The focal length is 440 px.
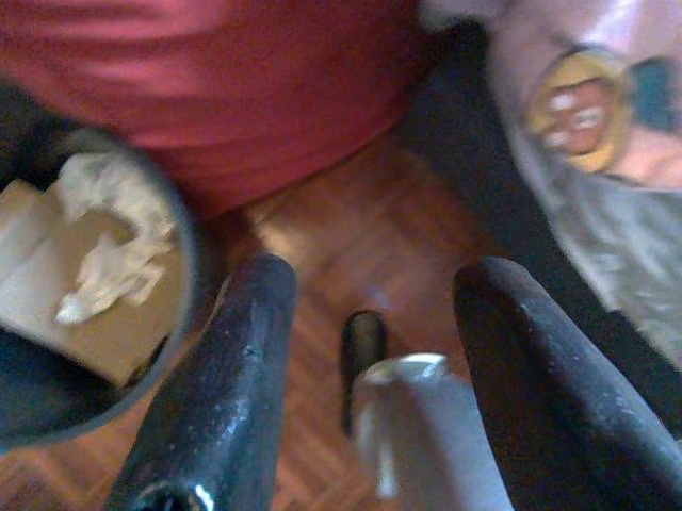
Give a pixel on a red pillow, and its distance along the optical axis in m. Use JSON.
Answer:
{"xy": [213, 97], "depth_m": 0.329}

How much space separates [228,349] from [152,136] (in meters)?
0.333

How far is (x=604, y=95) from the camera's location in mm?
265

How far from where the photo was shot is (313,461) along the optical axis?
64.5 centimetres

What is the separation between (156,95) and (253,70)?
0.073m

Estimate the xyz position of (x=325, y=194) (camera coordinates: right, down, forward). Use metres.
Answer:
(-0.027, -0.096, 0.665)

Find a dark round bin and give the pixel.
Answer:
(175, 228)

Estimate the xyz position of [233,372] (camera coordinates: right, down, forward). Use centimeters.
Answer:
(-1.5, 1.6, 6.1)

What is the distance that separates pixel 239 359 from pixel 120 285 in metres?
0.518

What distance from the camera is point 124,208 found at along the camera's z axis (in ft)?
1.588

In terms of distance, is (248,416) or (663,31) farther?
(663,31)

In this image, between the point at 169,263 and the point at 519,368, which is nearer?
the point at 519,368

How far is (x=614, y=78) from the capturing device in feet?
0.850

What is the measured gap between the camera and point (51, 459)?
638 millimetres

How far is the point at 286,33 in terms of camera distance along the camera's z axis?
31.0cm

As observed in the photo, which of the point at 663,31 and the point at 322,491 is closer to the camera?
the point at 663,31

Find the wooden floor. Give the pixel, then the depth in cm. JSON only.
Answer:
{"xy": [341, 244], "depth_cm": 66.5}

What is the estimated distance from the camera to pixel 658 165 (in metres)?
0.262

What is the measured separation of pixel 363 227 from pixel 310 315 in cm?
15.9

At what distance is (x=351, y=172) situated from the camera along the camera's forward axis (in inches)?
26.20
